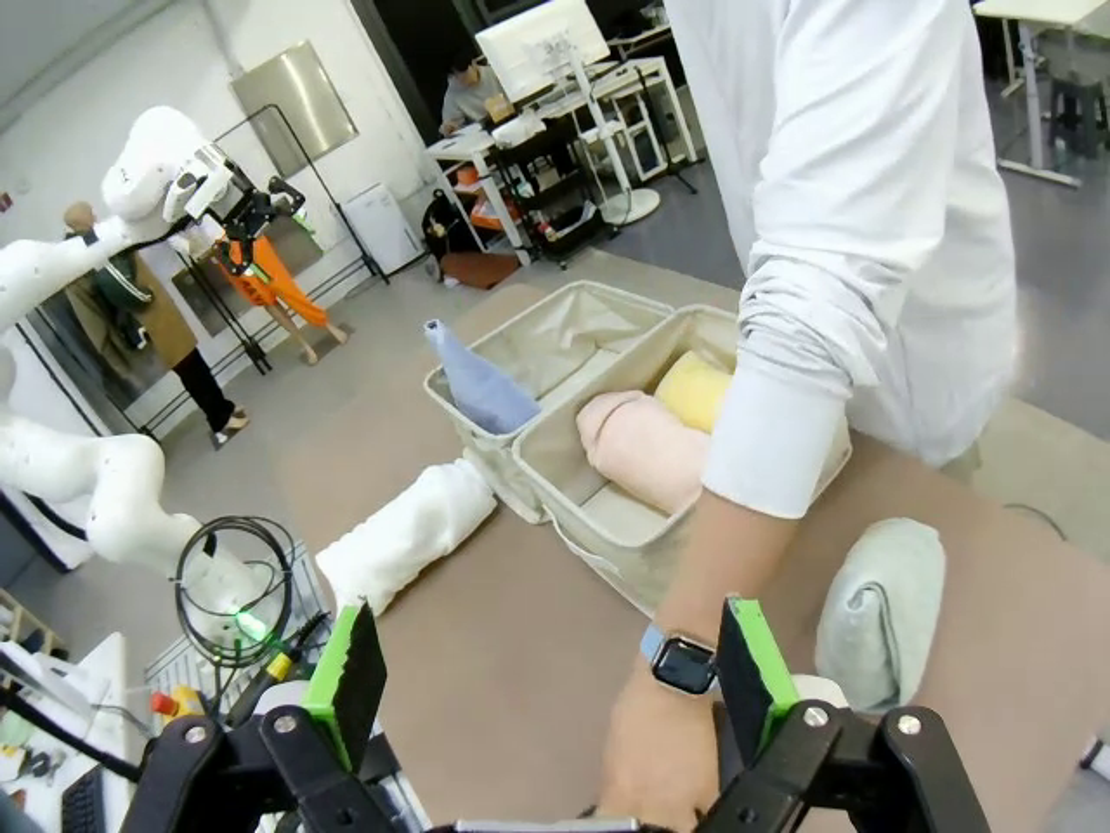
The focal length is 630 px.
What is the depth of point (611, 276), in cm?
296.8
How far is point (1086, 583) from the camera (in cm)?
40.3
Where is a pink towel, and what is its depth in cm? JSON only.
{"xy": [637, 443], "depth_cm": 64.5}
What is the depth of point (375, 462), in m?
0.970
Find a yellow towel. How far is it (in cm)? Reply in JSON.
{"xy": [691, 389], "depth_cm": 66.0}
